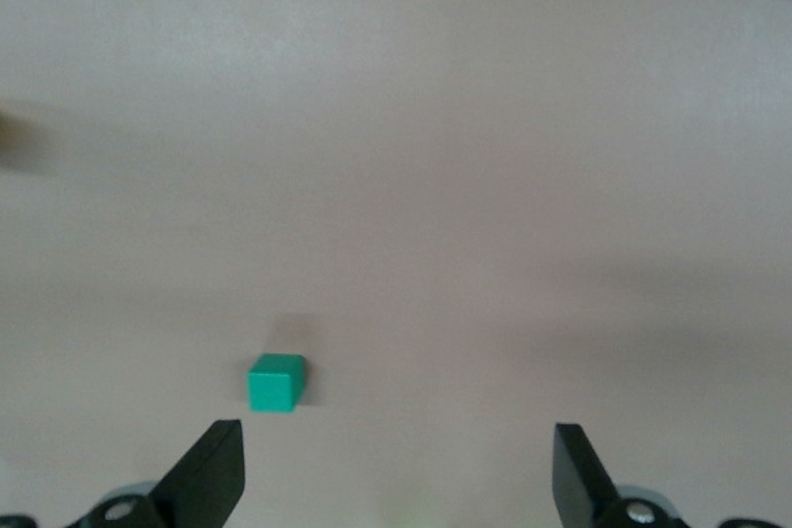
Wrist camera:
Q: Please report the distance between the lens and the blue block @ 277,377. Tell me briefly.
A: The blue block @ 277,377 sits about 58.1 centimetres away.
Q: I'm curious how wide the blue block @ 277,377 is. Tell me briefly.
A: The blue block @ 277,377: about 6.3 centimetres.
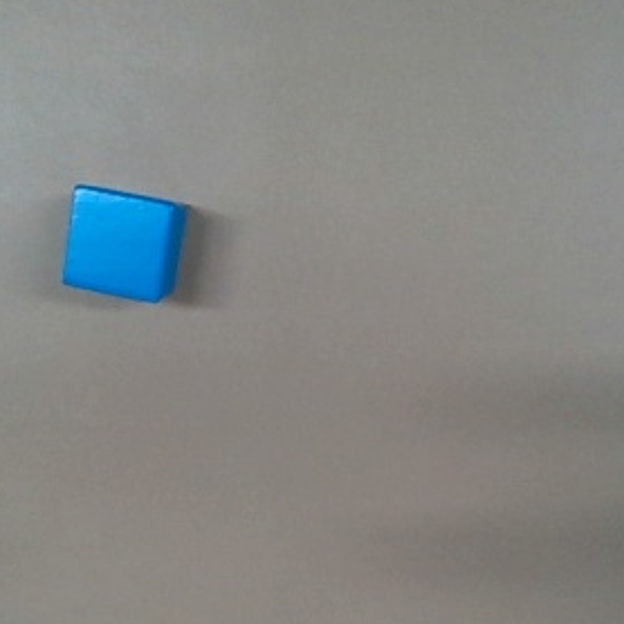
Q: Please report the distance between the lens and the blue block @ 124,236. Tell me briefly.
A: The blue block @ 124,236 sits about 42.3 centimetres away.
